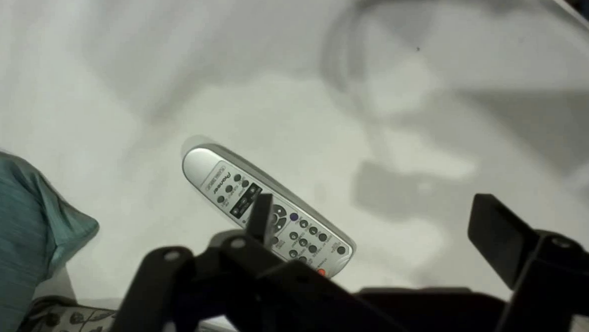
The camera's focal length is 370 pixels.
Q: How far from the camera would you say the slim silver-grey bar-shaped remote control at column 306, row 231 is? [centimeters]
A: 31.9 cm.
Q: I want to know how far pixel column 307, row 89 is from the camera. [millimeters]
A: 304 mm.
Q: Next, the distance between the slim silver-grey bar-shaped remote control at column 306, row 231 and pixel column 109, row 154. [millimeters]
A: 189 mm.
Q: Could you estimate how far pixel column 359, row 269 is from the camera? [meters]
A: 0.338 m.
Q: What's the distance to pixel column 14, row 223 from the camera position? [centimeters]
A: 31.7 cm.
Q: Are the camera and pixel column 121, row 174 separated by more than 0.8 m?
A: No.
